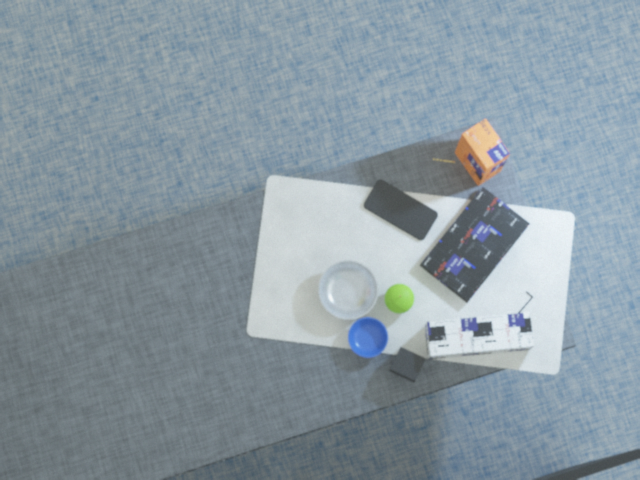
(1) Tell me how far into the scene the bowl at (368, 337) sits, measured from the camera. A rough figure will do.
Solution: 3.5 m
(2) Tell me how far into the scene the block at (407, 364) sits, measured from the camera. A rough figure will do.
Solution: 3.5 m
(3) Tell me how far into the scene the spot at (453, 266) sits, measured from the camera. A rough figure will do.
Solution: 3.5 m
(4) Tell me how far into the scene the spot at (153, 63) sits, measured from the camera. A rough figure will do.
Solution: 4.3 m
(5) Tell me how far into the scene the spot at (607, 53) sits, measured from the camera. A rough figure will do.
Solution: 4.3 m
(6) Tell me how far into the scene the box at (479, 335) sits, measured from the camera. A rough figure will do.
Solution: 3.5 m
